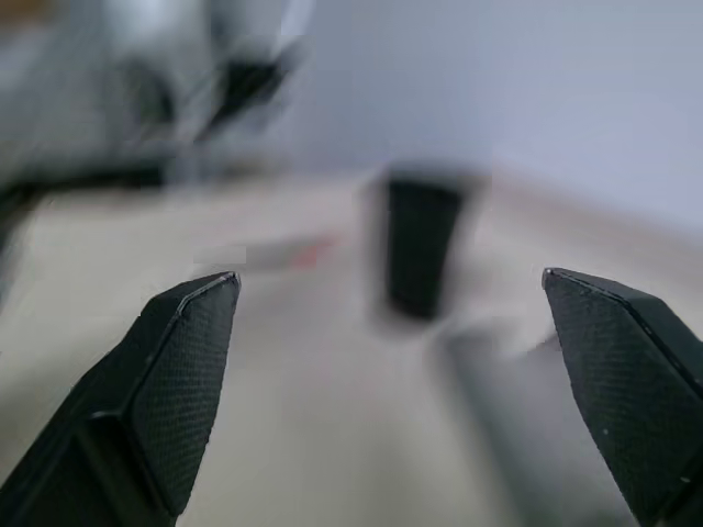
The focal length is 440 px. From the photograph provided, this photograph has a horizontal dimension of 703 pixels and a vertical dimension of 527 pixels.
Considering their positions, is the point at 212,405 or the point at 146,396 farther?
the point at 212,405

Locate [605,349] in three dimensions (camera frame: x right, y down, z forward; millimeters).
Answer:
(46, 15, 77)

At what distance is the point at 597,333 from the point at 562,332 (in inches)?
0.58

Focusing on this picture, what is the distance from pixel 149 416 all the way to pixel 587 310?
78mm

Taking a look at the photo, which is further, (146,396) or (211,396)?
(211,396)

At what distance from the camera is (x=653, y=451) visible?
6.5cm

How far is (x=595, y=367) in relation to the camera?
0.080 m

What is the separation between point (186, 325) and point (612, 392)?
2.90 inches

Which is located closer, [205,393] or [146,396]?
[146,396]

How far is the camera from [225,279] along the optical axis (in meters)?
0.095

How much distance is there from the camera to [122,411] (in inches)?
2.17

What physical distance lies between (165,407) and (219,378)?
24 millimetres

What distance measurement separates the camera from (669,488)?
2.44 inches

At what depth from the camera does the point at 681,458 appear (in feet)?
0.196

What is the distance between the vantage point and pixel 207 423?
0.081 metres

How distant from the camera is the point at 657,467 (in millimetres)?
64

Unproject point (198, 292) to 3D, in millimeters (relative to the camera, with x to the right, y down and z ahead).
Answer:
(-27, 5, 80)

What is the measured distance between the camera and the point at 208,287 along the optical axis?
0.084 m

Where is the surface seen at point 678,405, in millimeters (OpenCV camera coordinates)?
(46, 20, 60)
